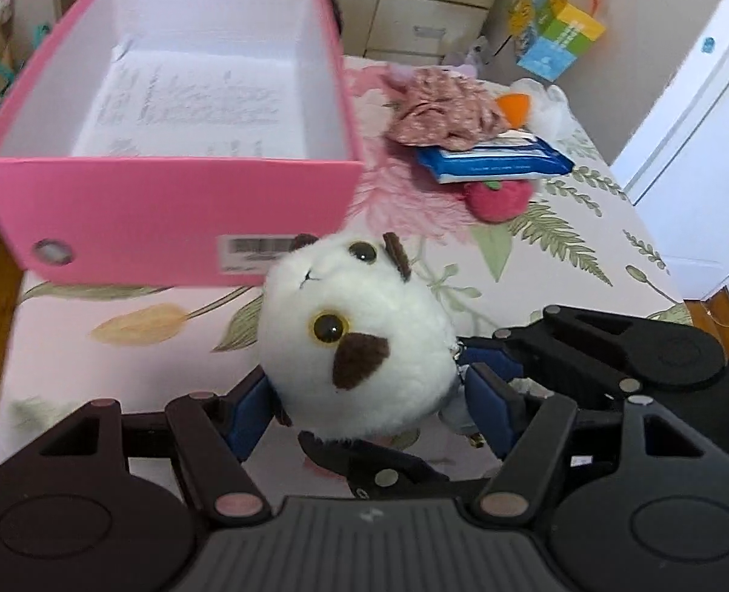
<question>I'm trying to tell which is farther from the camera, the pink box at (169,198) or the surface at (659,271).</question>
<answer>surface at (659,271)</answer>
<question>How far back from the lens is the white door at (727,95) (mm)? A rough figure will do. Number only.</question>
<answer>611</answer>
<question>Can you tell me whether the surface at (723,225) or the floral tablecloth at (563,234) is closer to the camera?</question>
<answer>floral tablecloth at (563,234)</answer>
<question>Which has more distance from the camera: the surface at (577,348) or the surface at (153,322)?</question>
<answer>surface at (153,322)</answer>
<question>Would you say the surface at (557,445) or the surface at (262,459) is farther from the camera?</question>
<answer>surface at (262,459)</answer>
